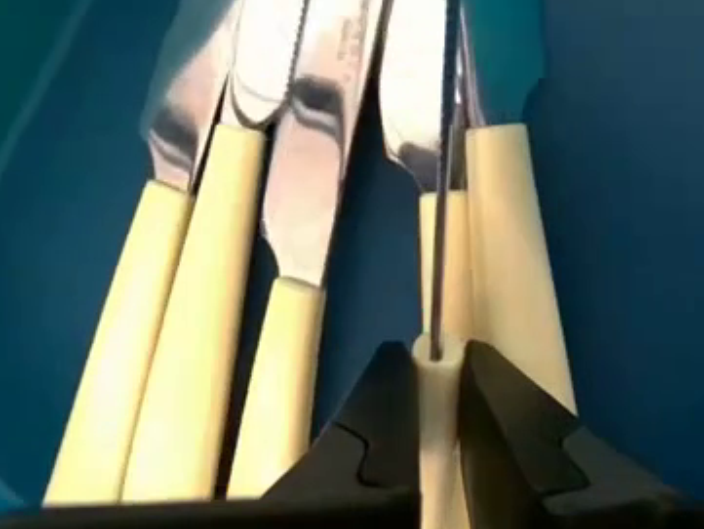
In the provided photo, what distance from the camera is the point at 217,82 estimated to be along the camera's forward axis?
132 millimetres

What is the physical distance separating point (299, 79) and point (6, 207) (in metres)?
0.087

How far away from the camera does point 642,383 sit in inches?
4.95

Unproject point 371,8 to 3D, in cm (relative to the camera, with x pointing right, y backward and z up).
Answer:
(0.4, -12.1, 4.8)

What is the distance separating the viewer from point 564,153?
0.121 meters

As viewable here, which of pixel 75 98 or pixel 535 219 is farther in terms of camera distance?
pixel 75 98

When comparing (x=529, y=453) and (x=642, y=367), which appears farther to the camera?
(x=642, y=367)

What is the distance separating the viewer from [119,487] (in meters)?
0.141

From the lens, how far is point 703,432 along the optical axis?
124mm

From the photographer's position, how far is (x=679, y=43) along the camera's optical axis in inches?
4.40

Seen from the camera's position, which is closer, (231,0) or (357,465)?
(357,465)

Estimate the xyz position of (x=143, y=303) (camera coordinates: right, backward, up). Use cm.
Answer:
(-4.4, -13.8, -0.8)

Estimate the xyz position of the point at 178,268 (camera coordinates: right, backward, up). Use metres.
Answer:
(-0.037, -0.138, -0.001)

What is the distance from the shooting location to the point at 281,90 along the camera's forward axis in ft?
0.420

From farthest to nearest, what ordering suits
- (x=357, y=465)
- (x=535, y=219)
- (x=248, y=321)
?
1. (x=248, y=321)
2. (x=535, y=219)
3. (x=357, y=465)

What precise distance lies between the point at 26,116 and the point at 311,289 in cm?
8.2

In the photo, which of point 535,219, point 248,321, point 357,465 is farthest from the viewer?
point 248,321

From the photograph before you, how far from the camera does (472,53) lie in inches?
4.66

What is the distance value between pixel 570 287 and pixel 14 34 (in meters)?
0.129

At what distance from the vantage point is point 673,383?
124mm

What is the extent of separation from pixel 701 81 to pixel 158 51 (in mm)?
109

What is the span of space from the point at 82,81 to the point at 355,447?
11.8cm
